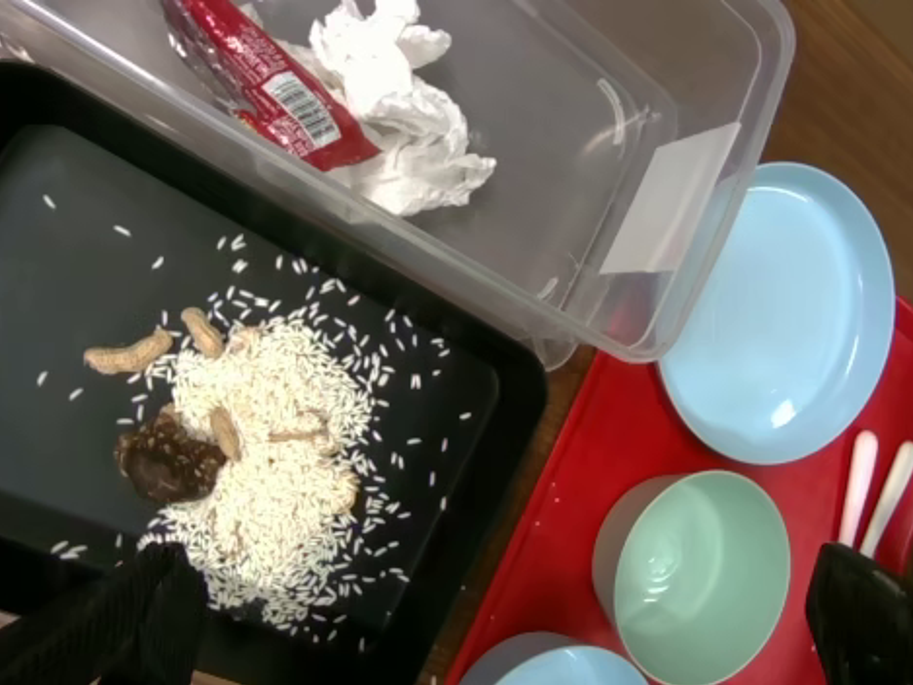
1. To push the red tray at (x=629, y=444) off the farther of the photo's left and right edges, which side of it do I poke, left or right?
Right
2. Fill the blank with right or left so the sentence is incorrect for the camera view: 'The gripper is not to the ___ of the red-and-white wrapper at (x=269, y=94).'
Right
3. With the picture turned half a revolution, where would the gripper lie relative to the red-and-white wrapper at (x=269, y=94), left or right?
Left
4. If a printed copy of the photo were rotated by 180 degrees twice, where would the red tray at (x=629, y=444) be, right or left?
Right
